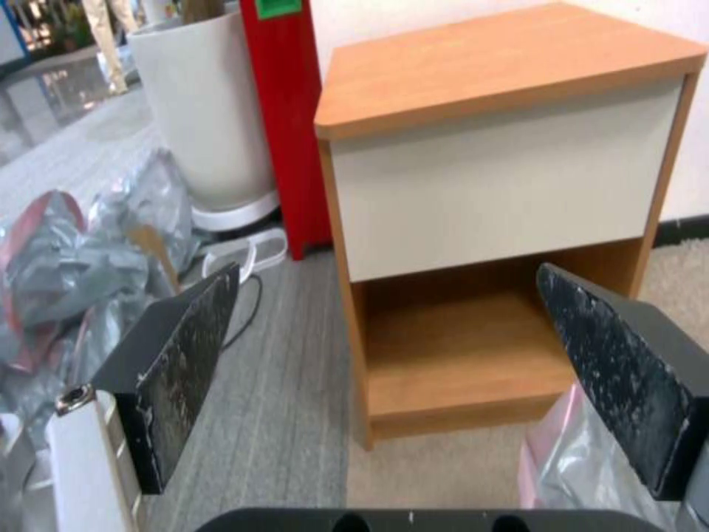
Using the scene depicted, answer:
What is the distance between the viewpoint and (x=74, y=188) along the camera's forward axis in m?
1.825

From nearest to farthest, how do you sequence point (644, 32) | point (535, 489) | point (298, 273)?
point (535, 489), point (644, 32), point (298, 273)

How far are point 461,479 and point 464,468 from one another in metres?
0.016

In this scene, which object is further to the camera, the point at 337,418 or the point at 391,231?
the point at 337,418

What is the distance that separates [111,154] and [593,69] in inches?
95.65

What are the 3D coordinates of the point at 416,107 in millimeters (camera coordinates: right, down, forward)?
(62, -118, 360)

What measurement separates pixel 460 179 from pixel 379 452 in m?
0.392

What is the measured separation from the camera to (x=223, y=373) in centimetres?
80.1

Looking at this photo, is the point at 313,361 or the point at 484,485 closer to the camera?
the point at 484,485

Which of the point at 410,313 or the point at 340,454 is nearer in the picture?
the point at 340,454

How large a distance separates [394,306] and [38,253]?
643 millimetres

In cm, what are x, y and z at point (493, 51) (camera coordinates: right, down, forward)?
(17.3, -20.0, 44.7)

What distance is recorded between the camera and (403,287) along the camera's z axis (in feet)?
2.591

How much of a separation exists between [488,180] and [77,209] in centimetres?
80.8

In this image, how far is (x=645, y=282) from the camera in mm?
800

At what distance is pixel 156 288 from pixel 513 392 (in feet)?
2.422

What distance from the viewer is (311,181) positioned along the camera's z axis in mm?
945

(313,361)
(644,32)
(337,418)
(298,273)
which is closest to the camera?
(644,32)

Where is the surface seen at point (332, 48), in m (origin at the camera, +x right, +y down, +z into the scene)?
(-0.041, -0.304, 0.673)

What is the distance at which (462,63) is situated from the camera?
1.416 ft

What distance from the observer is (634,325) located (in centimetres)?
8.2

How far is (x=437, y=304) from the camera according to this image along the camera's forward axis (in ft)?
2.417

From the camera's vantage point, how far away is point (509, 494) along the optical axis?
0.547 m
